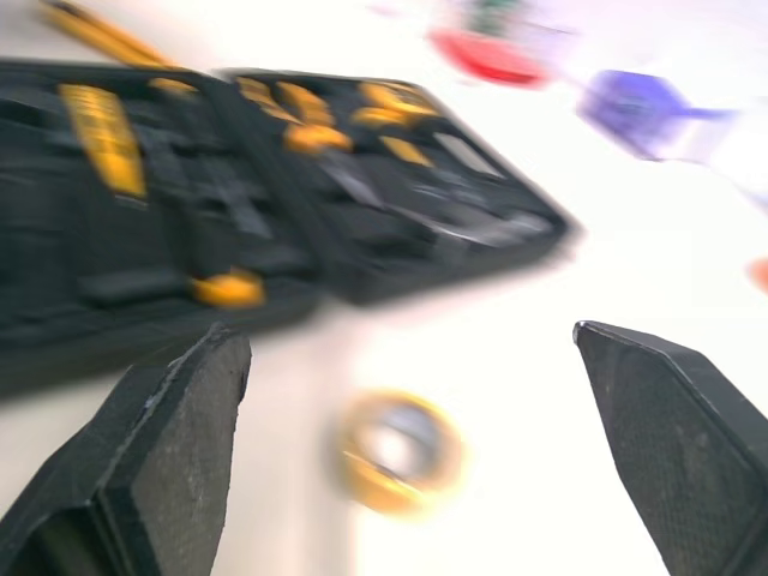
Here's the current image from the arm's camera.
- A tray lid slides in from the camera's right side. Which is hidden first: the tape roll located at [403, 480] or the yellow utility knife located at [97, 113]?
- The tape roll.
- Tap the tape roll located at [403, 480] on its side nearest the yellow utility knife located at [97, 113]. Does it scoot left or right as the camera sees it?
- Right.
